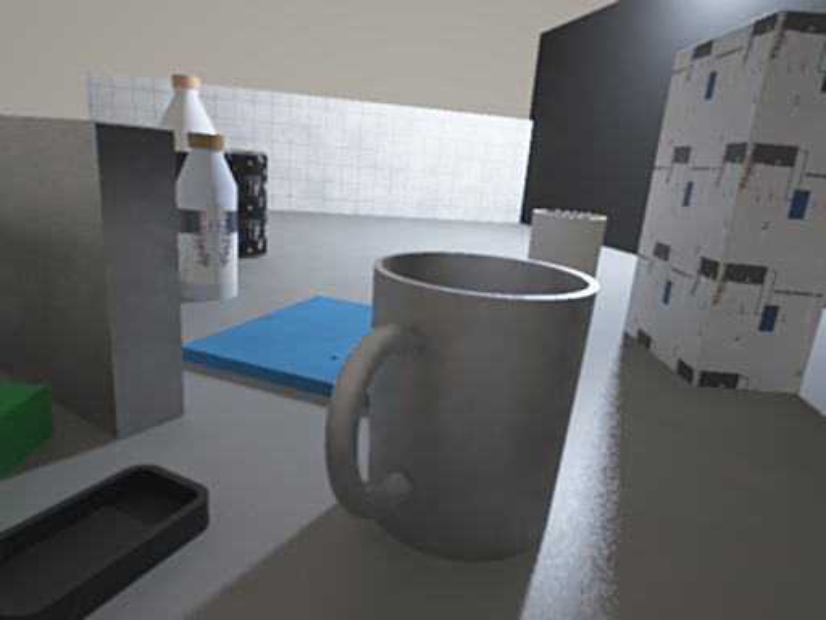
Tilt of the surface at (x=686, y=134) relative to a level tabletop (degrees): 90°
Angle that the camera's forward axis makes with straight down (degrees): 75°
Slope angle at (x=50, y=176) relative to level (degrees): 90°
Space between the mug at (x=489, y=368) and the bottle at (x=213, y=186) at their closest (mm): 300 millimetres
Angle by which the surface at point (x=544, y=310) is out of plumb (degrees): 1°
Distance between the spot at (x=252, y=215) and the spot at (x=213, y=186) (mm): 215 millimetres
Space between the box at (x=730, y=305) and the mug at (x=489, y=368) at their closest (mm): 191 millimetres
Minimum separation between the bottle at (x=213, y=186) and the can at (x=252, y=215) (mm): 159 millimetres
